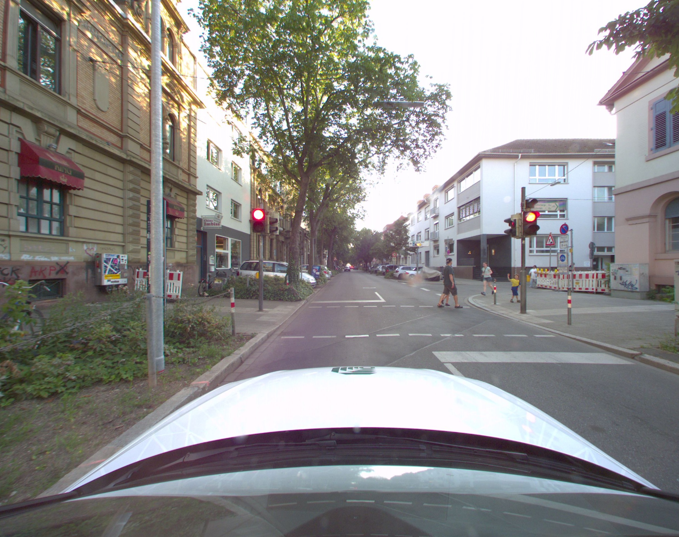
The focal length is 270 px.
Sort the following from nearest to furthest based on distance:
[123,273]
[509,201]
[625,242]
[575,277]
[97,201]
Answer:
[97,201] → [123,273] → [625,242] → [575,277] → [509,201]

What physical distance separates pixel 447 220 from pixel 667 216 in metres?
21.5

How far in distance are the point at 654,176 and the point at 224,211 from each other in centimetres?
2166

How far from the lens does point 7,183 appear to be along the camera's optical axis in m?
6.77

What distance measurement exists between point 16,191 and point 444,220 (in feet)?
105

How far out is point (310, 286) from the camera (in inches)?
541

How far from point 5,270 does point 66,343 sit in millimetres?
5154

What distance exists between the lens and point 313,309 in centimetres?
939

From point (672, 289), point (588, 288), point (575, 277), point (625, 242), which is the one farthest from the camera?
point (575, 277)

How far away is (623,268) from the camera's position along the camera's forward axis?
1042 centimetres

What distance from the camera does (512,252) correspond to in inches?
867

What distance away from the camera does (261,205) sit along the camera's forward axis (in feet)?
28.3

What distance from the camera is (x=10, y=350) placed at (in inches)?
126

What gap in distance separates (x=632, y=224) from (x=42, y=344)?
17.6 metres

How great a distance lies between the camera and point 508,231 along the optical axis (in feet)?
28.3

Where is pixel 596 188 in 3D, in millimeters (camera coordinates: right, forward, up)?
(22352, 22161, 6893)

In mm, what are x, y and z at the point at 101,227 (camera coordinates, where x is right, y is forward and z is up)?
(-7941, 9213, 1359)

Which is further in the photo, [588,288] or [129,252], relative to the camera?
[588,288]

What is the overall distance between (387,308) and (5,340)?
26.9 ft

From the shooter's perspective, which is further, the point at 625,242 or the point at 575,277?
the point at 575,277

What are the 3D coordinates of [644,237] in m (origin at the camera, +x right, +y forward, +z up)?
(12.09, 10.05, 1.23)

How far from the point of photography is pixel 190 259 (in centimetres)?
1402

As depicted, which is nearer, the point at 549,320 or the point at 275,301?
the point at 549,320
